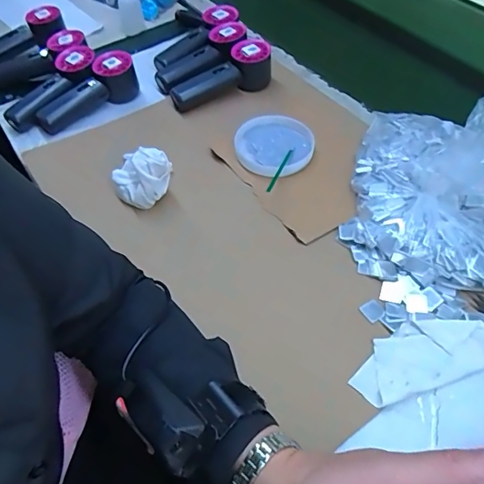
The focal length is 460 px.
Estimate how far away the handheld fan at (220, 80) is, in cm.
66.6
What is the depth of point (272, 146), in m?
0.583
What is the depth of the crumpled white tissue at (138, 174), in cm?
53.8
